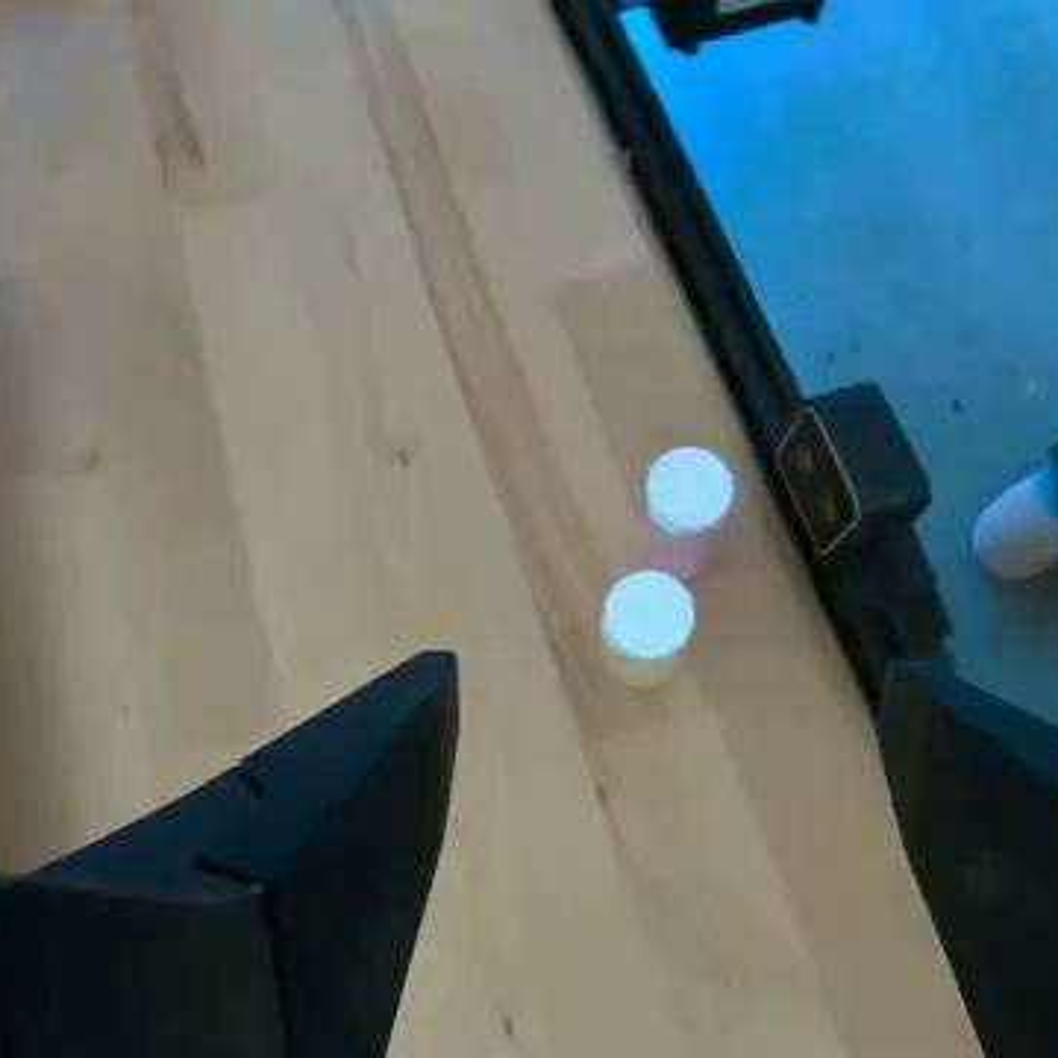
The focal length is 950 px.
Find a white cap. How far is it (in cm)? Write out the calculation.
Pixel: (686, 483)
Edge pixels: (648, 490), (733, 490)
Apparent size = 733 - 648 = 85 px
Actual size ≈ 2.6 cm
Depth = focal length × actual size / apparent size = 950 × 2.6 / 85 = 29.1 cm
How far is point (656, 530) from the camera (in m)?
0.318
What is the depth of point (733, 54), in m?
1.518
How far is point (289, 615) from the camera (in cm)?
34.5
